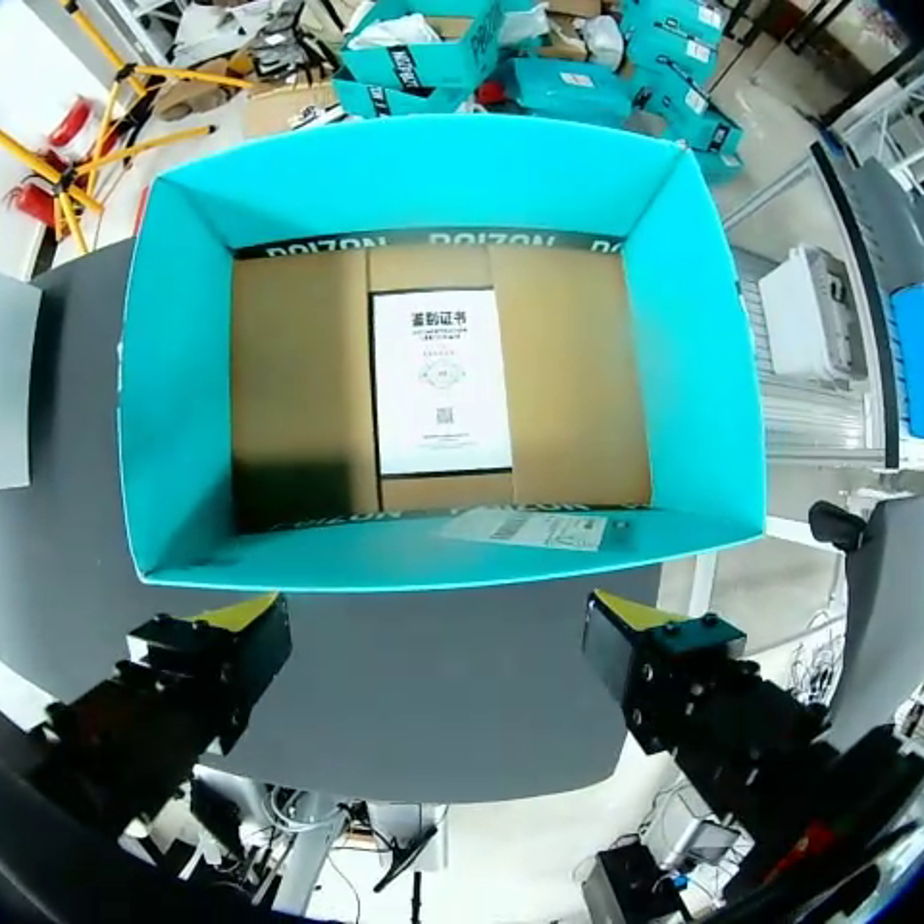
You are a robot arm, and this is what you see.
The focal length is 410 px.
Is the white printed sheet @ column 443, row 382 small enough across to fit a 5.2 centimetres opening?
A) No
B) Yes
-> A)
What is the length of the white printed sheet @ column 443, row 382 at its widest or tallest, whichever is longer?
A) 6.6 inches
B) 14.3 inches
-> A)
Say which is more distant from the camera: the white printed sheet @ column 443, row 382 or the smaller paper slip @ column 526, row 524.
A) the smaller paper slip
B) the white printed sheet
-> B)
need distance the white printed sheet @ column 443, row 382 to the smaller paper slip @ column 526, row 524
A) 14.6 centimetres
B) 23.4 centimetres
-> A)
